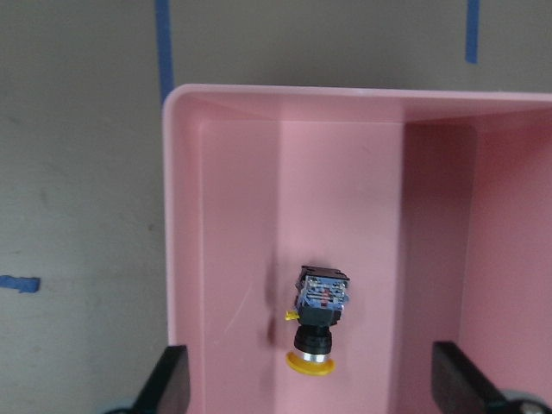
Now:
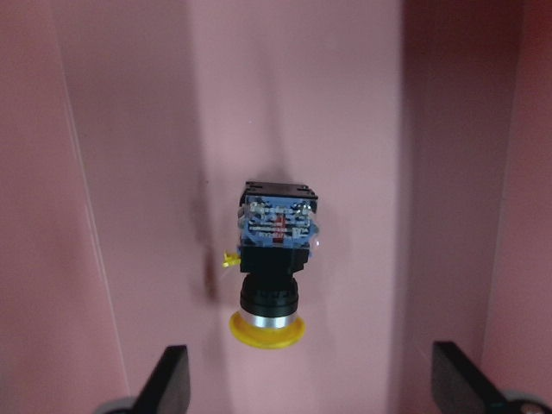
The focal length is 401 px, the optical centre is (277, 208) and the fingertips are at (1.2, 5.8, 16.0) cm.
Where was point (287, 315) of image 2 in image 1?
[325, 354]
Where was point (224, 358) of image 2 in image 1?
[274, 386]
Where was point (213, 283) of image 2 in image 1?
[273, 333]
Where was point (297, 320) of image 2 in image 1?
[329, 359]
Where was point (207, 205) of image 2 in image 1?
[276, 280]
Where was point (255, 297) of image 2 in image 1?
[306, 340]
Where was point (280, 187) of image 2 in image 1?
[325, 271]
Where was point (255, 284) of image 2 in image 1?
[307, 332]
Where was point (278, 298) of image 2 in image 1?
[321, 342]
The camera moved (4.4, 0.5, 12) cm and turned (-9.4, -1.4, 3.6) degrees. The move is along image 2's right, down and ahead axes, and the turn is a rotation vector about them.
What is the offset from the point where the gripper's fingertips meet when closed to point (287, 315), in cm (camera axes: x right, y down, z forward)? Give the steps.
In image 1: (325, 354)
Lens distortion: small
With the camera's turn undone = (325, 354) rotated by (9.4, 1.4, -3.6) degrees = (339, 280)
Parallax in x = 339 - 287 = 52 px
Pixels from centre = 339 - 277 = 62 px
Depth = (focal length * move right - pixels from centre * move ahead) / parallax = (401 * 4.4 - 62 * 12) / 52 = (1764.4 - 744) / 52 = 1020.4 / 52 = 19.6 cm
Right of the camera = (x - centre x) * depth / focal length = (287 - 277) * 19.6 / 401 = 0.5 cm
Down from the camera = (y - centre y) * depth / focal length = (315 - 208) * 19.6 / 401 = 5.2 cm
Offset = (right, down, depth) - fingertips = (0.5, 5.2, 19.6) - (1.2, 5.8, 16.0) = (-0.7, -0.6, 3.6) cm
Would the fingertips close on that exact spot? no
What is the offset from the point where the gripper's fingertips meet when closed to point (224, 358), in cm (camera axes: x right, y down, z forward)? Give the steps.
In image 1: (274, 386)
Lens distortion: small
With the camera's turn undone = (274, 386) rotated by (9.4, 1.4, -3.6) degrees = (292, 312)
Parallax in x = 292 - 224 = 68 px
Pixels from centre = 292 - 277 = 15 px
Depth = (focal length * move right - pixels from centre * move ahead) / parallax = (401 * 4.4 - 15 * 12) / 68 = (1764.4 - 180) / 68 = 1584.4 / 68 = 23.3 cm
Right of the camera = (x - centre x) * depth / focal length = (224 - 277) * 23.3 / 401 = -3.1 cm
Down from the camera = (y - centre y) * depth / focal length = (358 - 208) * 23.3 / 401 = 8.7 cm
Offset = (right, down, depth) - fingertips = (-3.1, 8.7, 23.3) - (1.2, 5.8, 16.0) = (-4.3, 2.9, 7.3) cm
Would the fingertips close on that exact spot? no
